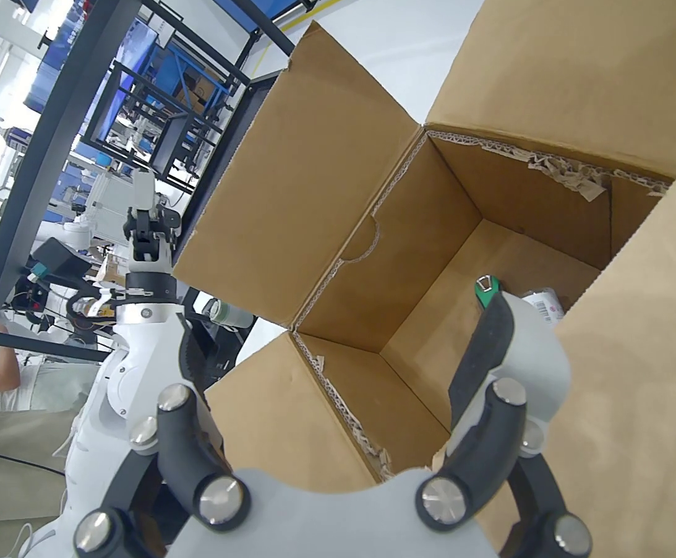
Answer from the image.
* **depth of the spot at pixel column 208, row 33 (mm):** 3539
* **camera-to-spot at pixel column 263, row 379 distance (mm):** 276
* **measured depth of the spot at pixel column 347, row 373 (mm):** 285
